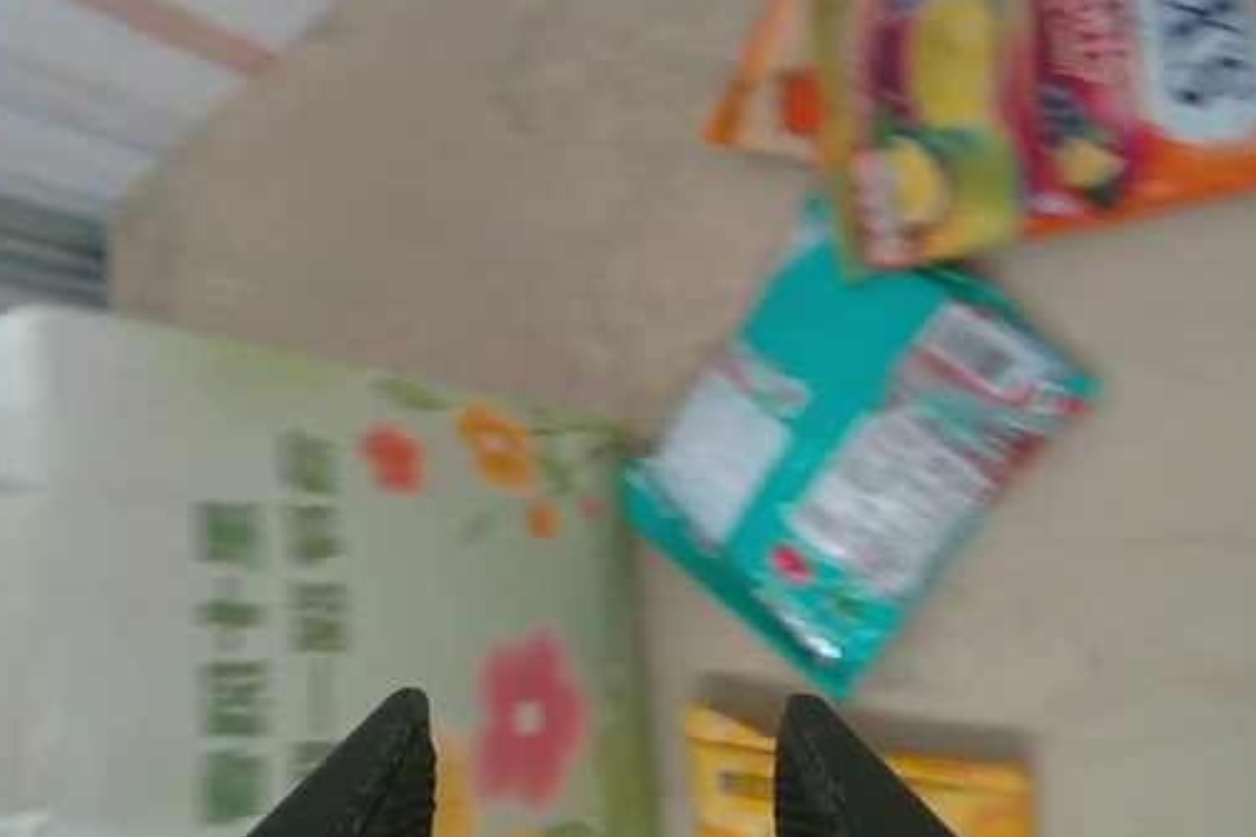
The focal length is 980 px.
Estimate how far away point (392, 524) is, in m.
0.331
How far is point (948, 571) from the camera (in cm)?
36.0
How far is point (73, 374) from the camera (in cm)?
25.9
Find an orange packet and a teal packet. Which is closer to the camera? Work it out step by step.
Orange packet: at (1095, 51), depth ≈ 32.4 cm
Teal packet: at (846, 442), depth ≈ 35.9 cm
Depths: 32.4 < 35.9
Closer to the camera: orange packet
